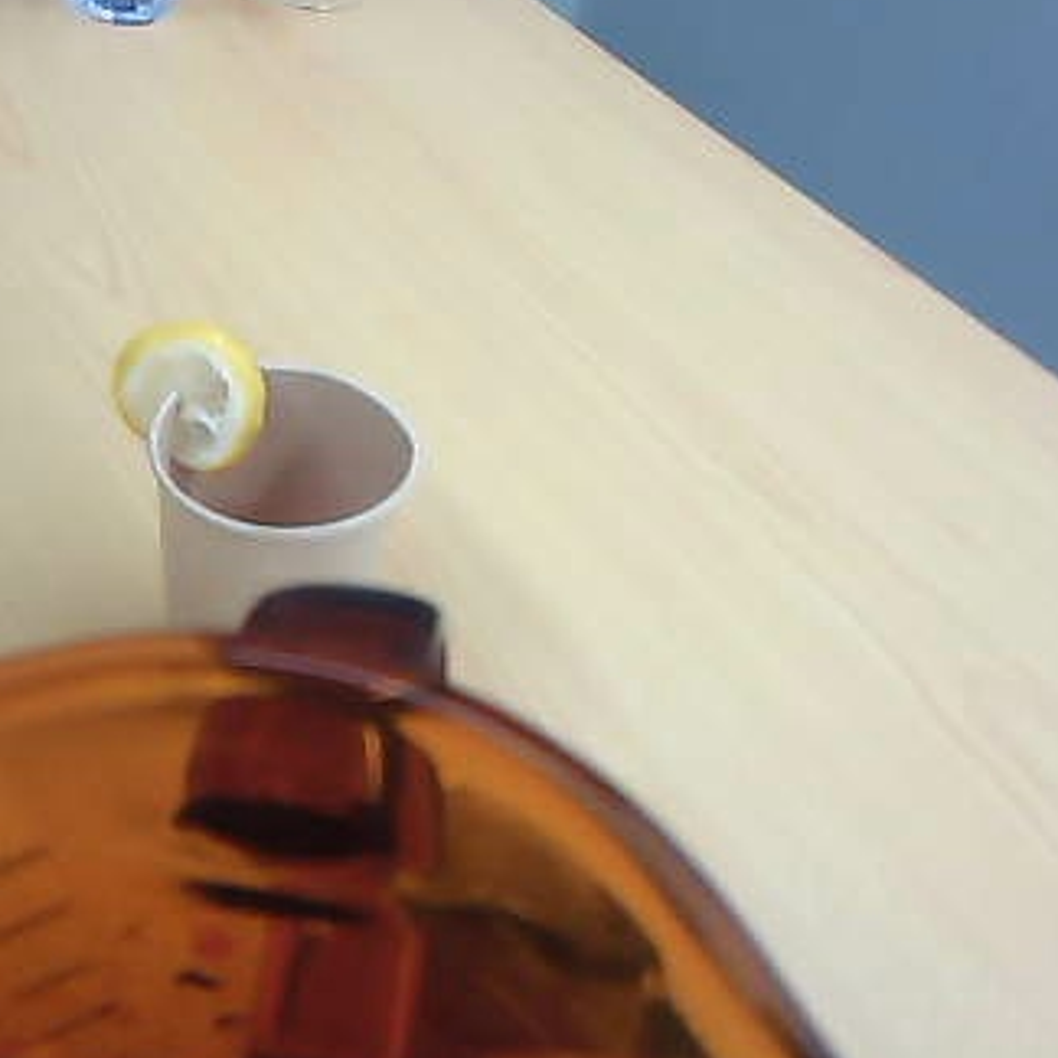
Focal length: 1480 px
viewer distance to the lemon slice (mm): 418
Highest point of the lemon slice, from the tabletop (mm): 108
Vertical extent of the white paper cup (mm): 95
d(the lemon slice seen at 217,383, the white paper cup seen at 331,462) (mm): 47
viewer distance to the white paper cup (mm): 445
